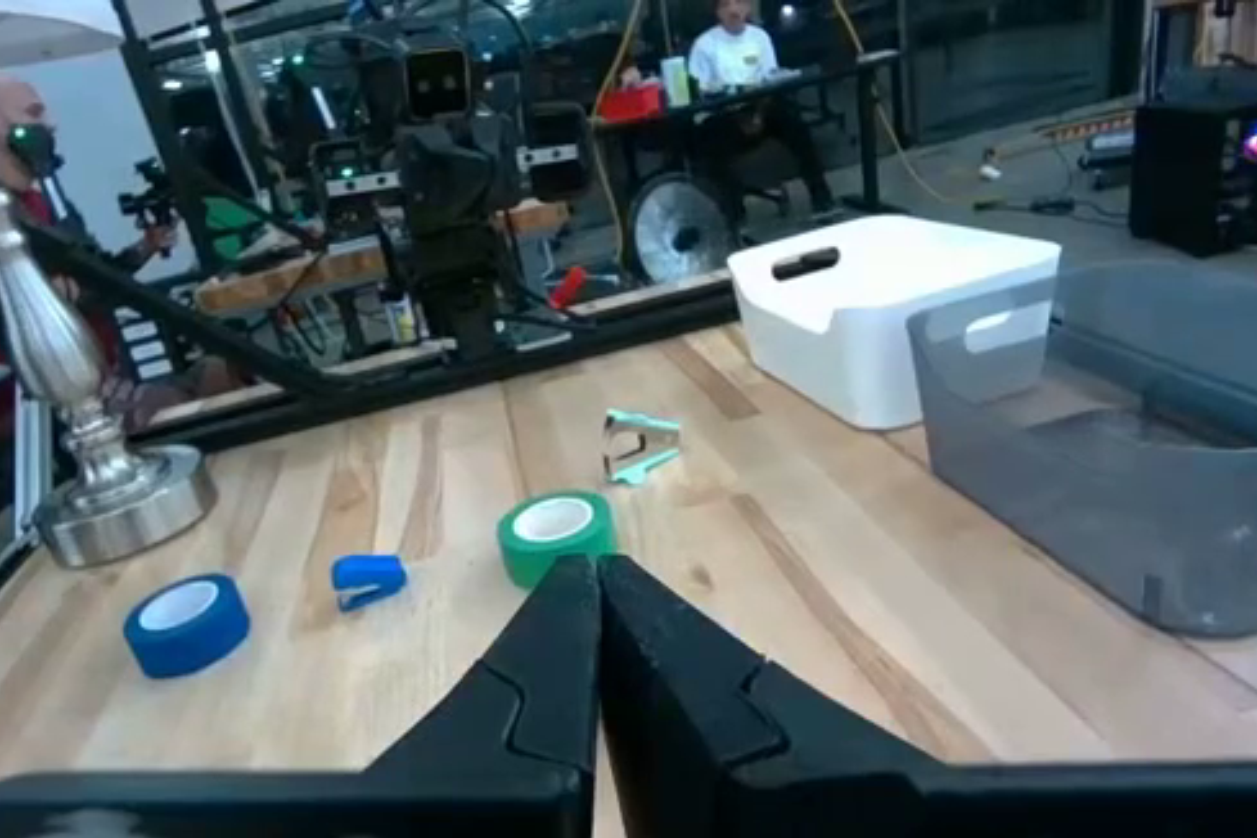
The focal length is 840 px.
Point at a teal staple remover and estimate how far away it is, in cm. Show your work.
Location: (651, 435)
Endpoints: (642, 415), (642, 481)
Size in pixels = 481 - 415 = 66 px
Actual size ~ 4.1 cm
Depth = focal length * actual size / size in pixels = 840 * 4.1 / 66 = 52.2 cm
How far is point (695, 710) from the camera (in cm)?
6.7
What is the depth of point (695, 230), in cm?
359.1
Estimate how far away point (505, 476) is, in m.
0.560
